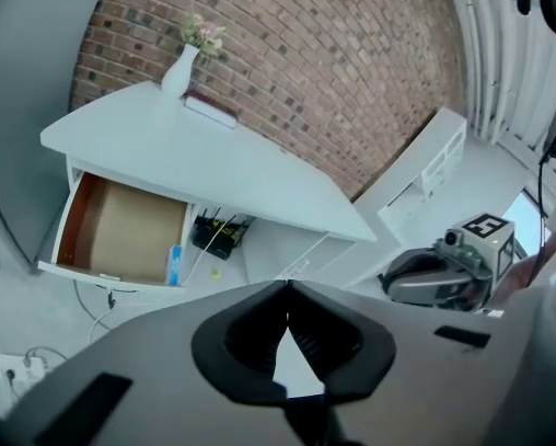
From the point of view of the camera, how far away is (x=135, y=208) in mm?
425

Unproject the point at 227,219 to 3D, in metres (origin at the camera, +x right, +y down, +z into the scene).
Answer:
(-0.393, -0.021, 1.256)

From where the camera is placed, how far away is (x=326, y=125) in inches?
38.22

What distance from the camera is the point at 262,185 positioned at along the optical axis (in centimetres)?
53.7

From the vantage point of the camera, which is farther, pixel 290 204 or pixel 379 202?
pixel 379 202

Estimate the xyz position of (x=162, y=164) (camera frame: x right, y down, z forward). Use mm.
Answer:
(-260, -122, 315)

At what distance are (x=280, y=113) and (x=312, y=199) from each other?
55.2 cm

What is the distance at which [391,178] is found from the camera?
144.4 cm

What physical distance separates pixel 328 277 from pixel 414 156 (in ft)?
5.231

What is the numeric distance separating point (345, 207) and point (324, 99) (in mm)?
695

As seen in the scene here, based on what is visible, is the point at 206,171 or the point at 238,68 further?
the point at 238,68

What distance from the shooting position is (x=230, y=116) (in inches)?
24.63

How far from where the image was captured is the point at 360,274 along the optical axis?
153.9 centimetres

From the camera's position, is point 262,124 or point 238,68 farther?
point 262,124

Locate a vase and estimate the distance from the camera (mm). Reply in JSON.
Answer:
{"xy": [180, 70], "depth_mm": 450}

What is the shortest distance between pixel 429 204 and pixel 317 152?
7.235 feet

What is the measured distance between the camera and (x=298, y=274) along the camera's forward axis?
124.9cm

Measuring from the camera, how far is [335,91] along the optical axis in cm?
79.1
